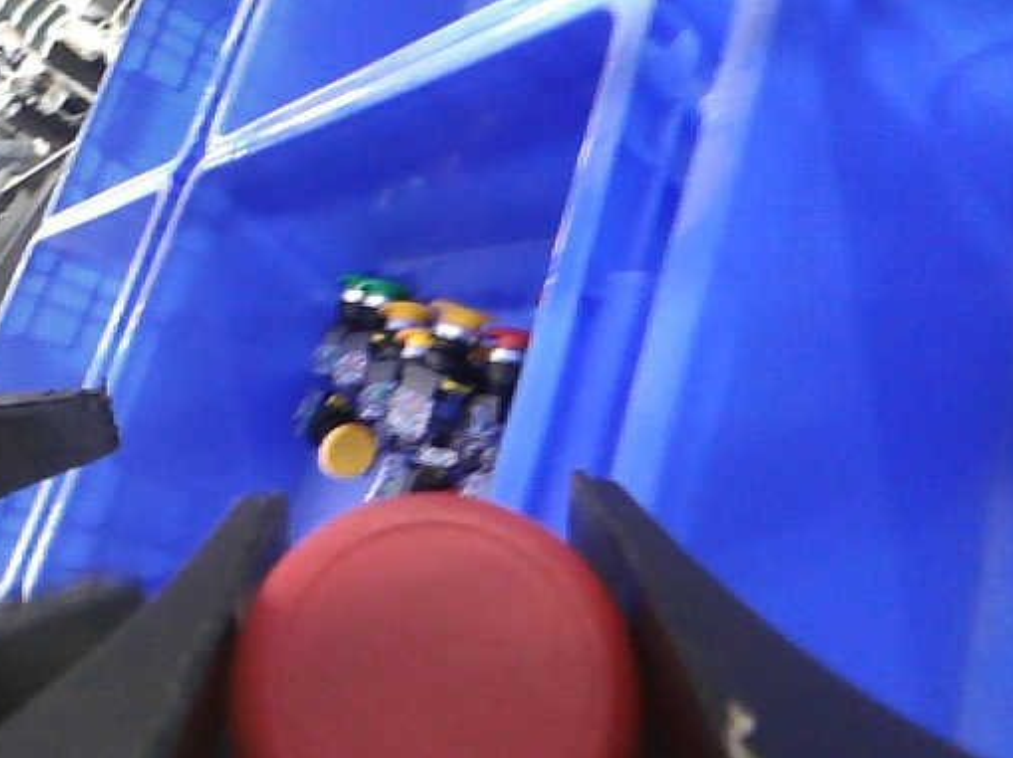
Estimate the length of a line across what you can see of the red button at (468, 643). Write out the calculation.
Real size ≈ 3.5 cm
Edge pixels: (239, 643), (627, 643)
Apparent size = 627 - 239 = 388 px
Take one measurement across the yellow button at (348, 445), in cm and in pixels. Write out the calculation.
Real size ≈ 3.3 cm
Edge pixels: (348, 424), (348, 476)
Apparent size = 476 - 424 = 52 px
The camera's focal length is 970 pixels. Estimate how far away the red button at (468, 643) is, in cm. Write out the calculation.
Distance from the camera = focal length · real size / apparent size = 970 · 3.5 / 388 = 8.8 cm
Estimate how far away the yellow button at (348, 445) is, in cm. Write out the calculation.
Distance from the camera = focal length · real size / apparent size = 970 · 3.3 / 52 = 61.6 cm
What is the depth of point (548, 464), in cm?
29.2
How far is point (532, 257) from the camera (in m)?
0.582
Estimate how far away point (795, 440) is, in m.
0.268
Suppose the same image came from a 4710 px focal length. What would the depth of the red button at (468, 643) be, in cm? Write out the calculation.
Distance from the camera = focal length · real size / apparent size = 4710 · 3.5 / 388 = 42.5 cm
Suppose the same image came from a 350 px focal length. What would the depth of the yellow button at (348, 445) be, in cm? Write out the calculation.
Distance from the camera = focal length · real size / apparent size = 350 · 3.3 / 52 = 22.2 cm
